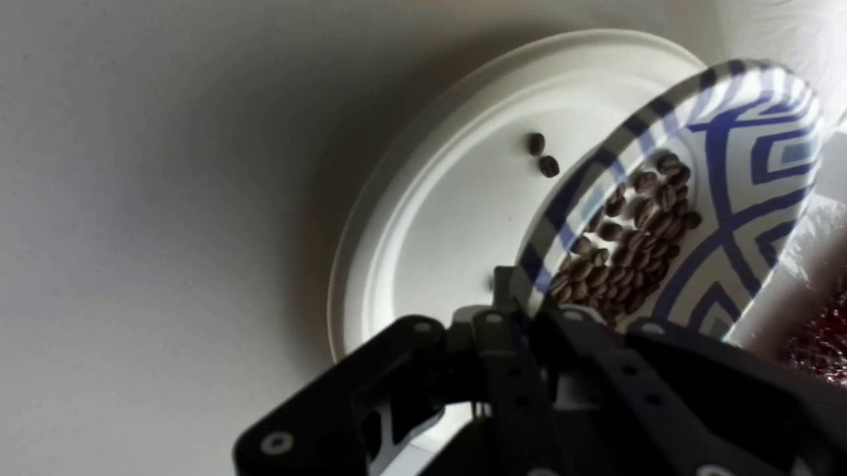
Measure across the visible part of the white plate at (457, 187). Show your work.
Real span ≈ 17.7 cm
Edge pixels: (331, 345), (617, 30)
Apparent span = √((617 − 331)² + (345 − 30)²) = 425 px
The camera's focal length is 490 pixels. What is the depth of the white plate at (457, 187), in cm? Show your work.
Distance from the camera = focal length × real span ÷ apparent span = 490 × 17.7 ÷ 425 = 20.4 cm
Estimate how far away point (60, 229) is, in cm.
15.9
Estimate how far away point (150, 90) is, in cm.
15.1
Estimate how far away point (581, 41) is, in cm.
18.7
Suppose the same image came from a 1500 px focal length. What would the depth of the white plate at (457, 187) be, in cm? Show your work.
Distance from the camera = focal length × real span ÷ apparent span = 1500 × 17.7 ÷ 425 = 62.5 cm
